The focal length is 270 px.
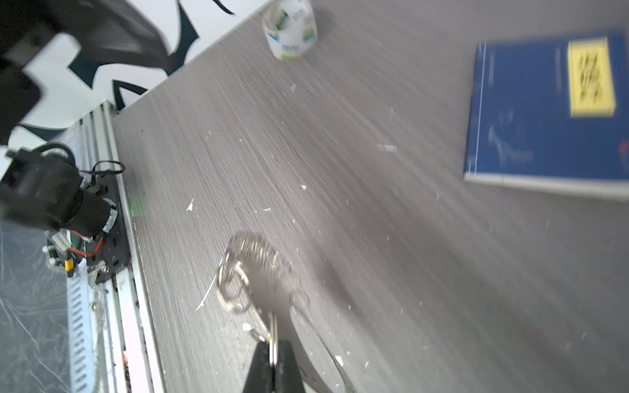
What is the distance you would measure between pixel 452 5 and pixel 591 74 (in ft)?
0.673

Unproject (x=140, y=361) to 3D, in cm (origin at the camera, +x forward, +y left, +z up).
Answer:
(31.1, 21.9, -19.4)

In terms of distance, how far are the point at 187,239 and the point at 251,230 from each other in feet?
0.331

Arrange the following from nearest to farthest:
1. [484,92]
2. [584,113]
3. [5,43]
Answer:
[5,43]
[584,113]
[484,92]

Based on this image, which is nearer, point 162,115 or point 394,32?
point 394,32

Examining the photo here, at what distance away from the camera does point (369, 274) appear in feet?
1.010

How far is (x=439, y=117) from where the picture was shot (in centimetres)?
37.4

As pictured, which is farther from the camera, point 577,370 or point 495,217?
point 495,217

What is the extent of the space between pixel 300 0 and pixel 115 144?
433 mm

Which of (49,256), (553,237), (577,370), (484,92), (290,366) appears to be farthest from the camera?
(49,256)

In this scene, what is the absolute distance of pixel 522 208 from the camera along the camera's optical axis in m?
0.311

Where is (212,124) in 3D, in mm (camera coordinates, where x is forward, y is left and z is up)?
(459, 182, 119)

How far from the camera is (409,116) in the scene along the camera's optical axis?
15.10 inches

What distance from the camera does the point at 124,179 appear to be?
44.9 cm

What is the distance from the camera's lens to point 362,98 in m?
0.413

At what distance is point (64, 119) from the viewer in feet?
1.804

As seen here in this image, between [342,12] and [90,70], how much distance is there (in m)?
0.526

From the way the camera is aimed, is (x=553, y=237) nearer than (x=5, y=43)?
No

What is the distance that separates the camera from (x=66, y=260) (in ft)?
1.149

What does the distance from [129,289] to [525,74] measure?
56.7 centimetres

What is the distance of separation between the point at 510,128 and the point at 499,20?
0.182 meters

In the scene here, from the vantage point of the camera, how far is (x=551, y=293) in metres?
0.276

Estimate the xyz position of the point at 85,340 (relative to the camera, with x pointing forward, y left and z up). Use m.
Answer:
(0.331, 0.316, -0.187)
